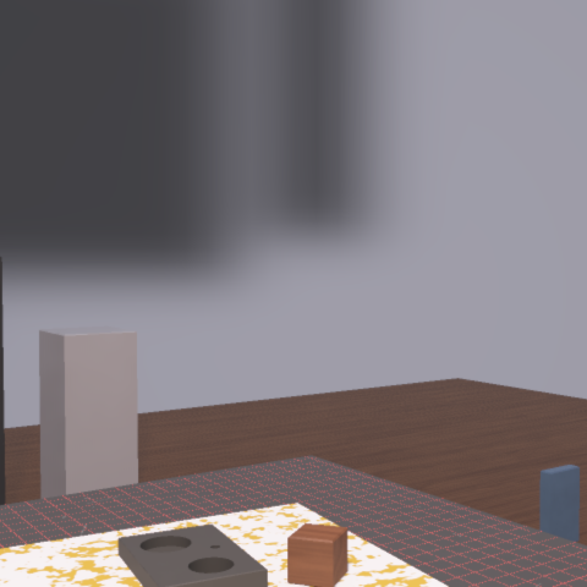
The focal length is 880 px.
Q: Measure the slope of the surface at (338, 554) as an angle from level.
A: 90°
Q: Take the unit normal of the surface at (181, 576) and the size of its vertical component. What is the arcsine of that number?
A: 90°
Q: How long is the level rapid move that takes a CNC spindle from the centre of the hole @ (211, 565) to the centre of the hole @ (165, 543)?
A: 4.4 cm
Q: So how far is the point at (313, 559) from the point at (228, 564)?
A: 4.7 cm
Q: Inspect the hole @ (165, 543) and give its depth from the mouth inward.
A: 0.6 cm
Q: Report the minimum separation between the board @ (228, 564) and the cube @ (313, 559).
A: 1.1 cm
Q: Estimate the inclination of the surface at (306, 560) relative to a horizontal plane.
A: 90°
